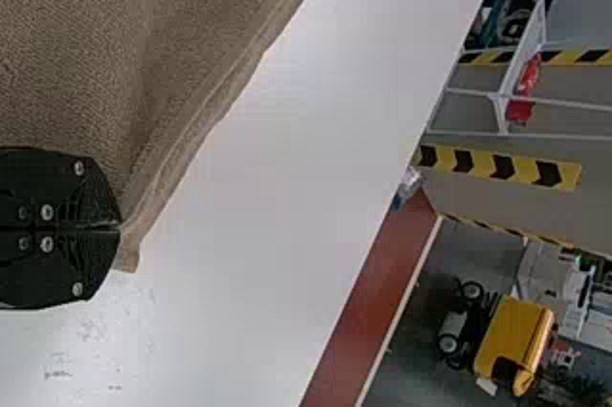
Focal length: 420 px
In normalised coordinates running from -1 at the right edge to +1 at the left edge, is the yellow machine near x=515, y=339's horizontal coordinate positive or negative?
negative
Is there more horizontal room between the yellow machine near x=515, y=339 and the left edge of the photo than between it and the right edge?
yes
